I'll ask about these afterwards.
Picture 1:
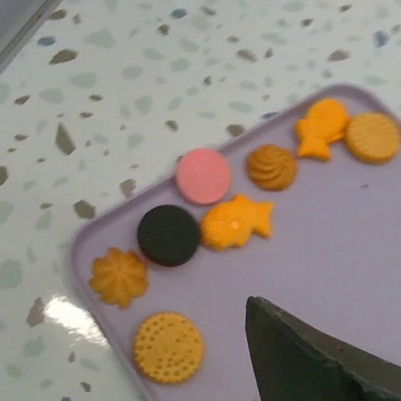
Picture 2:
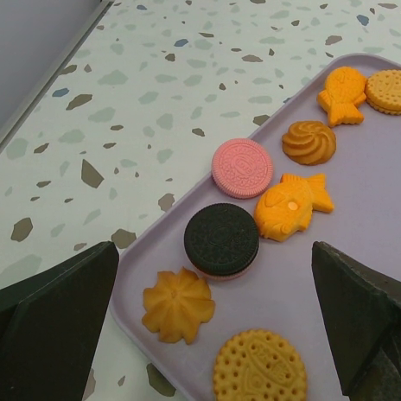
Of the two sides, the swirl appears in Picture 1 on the right.
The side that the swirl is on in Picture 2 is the right.
